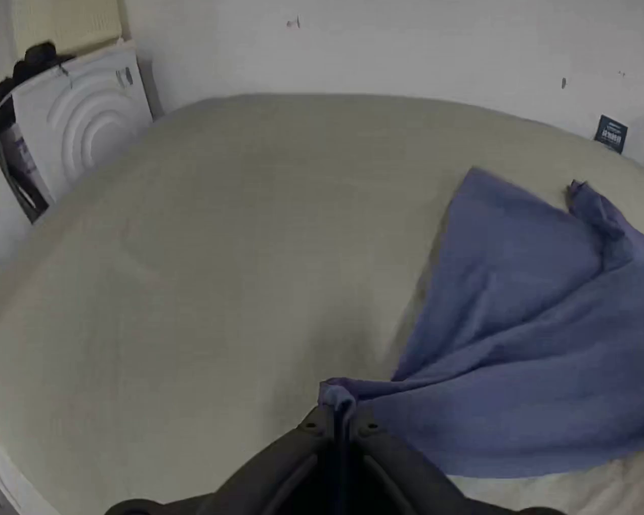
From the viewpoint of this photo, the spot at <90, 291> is 26.6cm away.
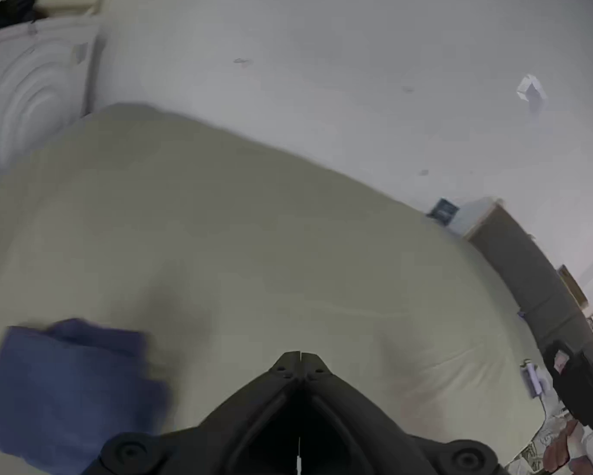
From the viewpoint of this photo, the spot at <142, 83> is 74.1cm away.
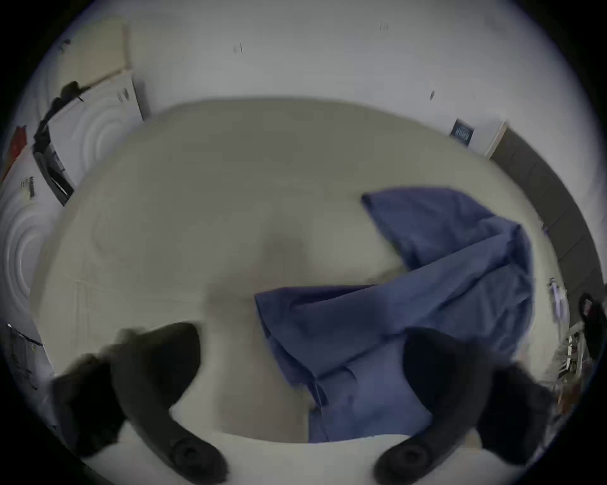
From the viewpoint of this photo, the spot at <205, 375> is 10.2cm away.
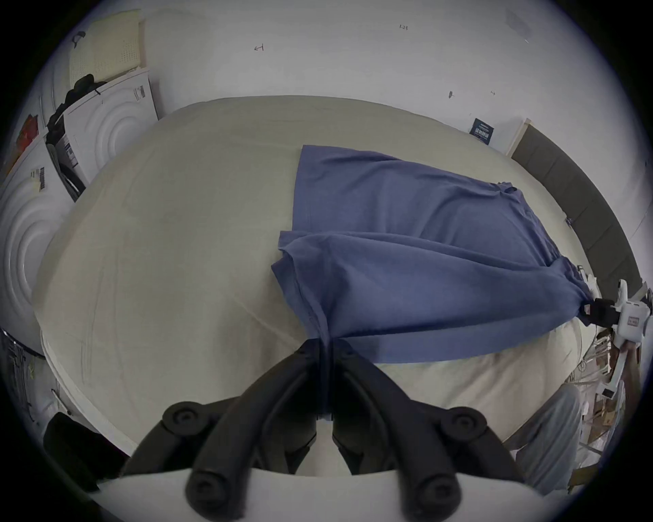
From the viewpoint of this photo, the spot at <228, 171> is 24.6cm away.
